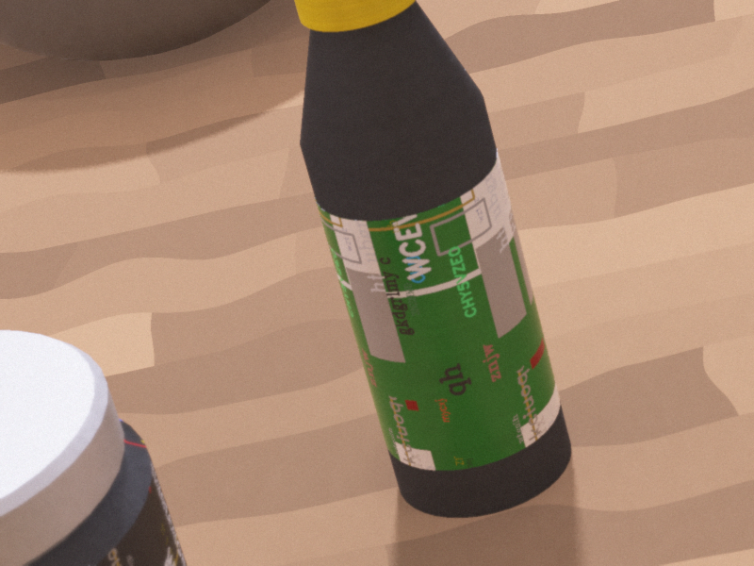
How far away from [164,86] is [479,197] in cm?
33.9

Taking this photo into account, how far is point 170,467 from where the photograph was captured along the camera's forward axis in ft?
2.60

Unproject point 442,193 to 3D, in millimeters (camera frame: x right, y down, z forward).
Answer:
(16, -21, 692)

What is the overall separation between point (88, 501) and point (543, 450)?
0.24 metres

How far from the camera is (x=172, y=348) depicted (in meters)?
0.85

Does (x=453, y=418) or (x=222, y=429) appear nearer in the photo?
(x=453, y=418)

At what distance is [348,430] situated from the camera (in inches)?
31.00

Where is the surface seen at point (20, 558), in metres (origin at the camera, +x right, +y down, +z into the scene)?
(-0.063, 0.049, 0.508)

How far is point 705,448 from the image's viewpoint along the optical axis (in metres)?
0.74

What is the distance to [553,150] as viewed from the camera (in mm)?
903

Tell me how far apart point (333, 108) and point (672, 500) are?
13.2cm

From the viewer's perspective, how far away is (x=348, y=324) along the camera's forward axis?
0.84 meters

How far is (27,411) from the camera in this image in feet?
1.73

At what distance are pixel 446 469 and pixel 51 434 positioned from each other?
0.23 meters

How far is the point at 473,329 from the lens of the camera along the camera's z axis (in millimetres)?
710

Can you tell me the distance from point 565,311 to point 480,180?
0.12 m

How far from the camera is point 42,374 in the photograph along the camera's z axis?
0.54 meters

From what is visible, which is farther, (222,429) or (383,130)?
(222,429)

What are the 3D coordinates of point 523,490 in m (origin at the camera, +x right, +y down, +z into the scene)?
(0.037, 0.053, 0.734)

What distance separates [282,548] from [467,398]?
0.07 meters
